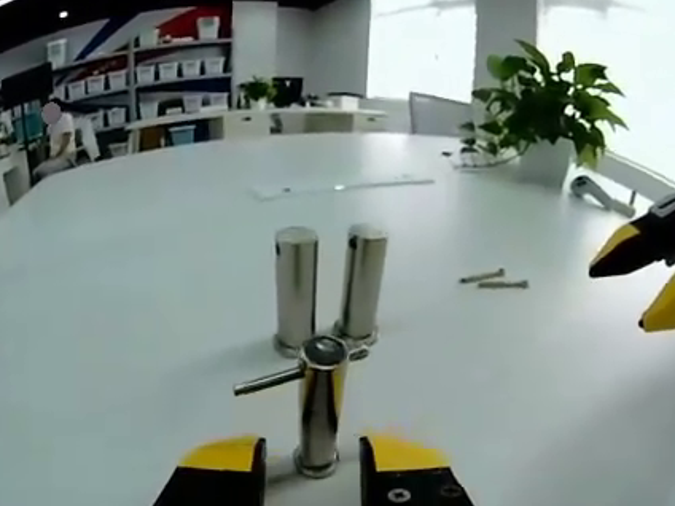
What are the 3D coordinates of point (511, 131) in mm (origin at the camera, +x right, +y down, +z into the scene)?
(412, -294, 685)

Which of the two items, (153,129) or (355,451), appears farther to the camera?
(153,129)

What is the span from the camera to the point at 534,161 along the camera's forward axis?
705 millimetres

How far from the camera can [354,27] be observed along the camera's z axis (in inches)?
163.27

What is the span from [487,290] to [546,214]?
0.335 meters

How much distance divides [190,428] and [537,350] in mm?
205

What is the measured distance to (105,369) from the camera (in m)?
0.144

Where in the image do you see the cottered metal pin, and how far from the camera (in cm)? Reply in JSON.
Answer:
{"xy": [320, 387], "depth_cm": 8.7}

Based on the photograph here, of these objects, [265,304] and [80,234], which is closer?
[265,304]

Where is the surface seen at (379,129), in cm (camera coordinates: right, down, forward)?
(45.5, -129.6, 336.3)

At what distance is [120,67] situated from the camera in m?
3.664

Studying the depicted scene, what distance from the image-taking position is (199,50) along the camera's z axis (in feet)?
13.416

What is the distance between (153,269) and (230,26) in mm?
5639

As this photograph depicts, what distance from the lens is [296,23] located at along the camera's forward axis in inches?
188.28

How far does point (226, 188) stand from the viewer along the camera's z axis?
0.446 meters

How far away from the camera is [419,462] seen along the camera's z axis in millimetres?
80

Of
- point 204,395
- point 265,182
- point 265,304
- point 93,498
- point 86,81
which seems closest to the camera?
point 93,498

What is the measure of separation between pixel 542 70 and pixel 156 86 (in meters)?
4.912
